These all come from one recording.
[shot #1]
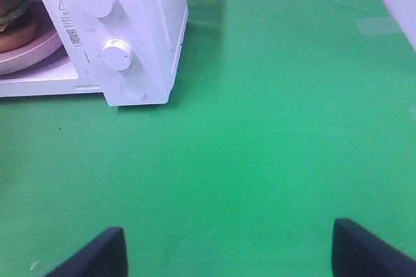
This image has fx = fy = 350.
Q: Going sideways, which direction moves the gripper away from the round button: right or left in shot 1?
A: right
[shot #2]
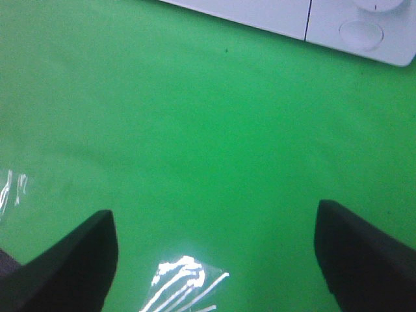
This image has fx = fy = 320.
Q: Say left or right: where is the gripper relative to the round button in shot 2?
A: left
